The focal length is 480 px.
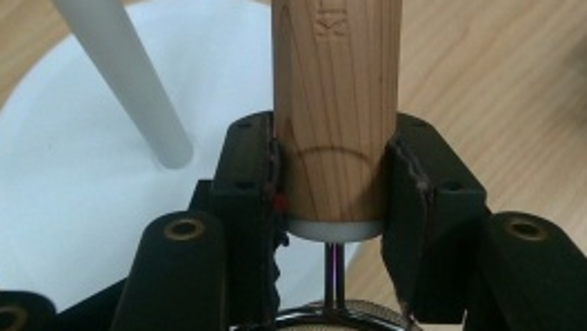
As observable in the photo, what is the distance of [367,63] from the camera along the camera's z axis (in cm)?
8.7

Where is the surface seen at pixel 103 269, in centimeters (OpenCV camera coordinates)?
(-9.2, 5.0, 23.3)

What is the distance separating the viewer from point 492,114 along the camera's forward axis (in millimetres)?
268

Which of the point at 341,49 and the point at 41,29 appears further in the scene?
the point at 41,29

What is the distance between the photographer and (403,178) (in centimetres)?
8.7

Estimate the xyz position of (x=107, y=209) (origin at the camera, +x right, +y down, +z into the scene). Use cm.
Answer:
(-9.4, 2.2, 24.4)

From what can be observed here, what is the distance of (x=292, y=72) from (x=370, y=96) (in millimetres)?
15

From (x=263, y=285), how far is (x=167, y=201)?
0.176 m

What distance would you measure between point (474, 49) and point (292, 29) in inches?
9.00

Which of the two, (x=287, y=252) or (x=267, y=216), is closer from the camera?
(x=267, y=216)

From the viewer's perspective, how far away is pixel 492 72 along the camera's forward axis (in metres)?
0.278

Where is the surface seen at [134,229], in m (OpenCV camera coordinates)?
(-0.079, 0.032, 0.240)

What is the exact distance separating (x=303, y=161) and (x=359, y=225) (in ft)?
0.055

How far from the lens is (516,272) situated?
0.064 meters

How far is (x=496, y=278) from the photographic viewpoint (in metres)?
0.068

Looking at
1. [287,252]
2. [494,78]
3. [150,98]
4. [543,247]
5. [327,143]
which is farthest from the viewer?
[494,78]

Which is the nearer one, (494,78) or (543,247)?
(543,247)

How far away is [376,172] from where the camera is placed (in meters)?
0.094

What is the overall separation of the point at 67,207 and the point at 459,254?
21.8 cm

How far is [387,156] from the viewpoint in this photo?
94mm

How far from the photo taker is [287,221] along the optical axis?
96 millimetres

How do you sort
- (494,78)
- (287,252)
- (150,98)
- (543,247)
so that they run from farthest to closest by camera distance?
1. (494,78)
2. (287,252)
3. (150,98)
4. (543,247)
